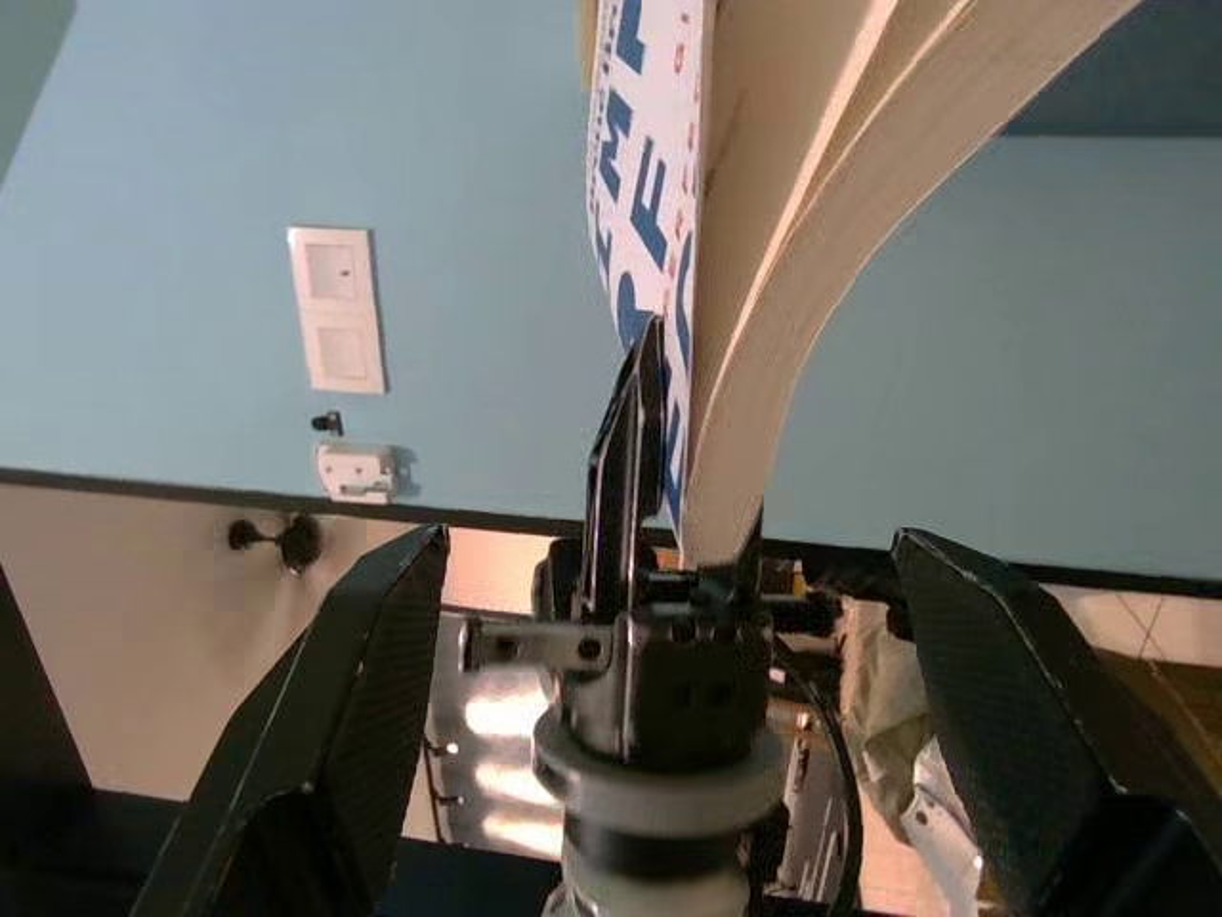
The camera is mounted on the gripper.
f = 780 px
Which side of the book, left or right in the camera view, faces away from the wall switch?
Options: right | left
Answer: right
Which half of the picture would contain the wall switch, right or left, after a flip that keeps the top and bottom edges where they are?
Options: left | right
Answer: right
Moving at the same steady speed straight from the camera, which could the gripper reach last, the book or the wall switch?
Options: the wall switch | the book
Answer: the wall switch
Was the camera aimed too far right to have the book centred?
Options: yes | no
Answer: no
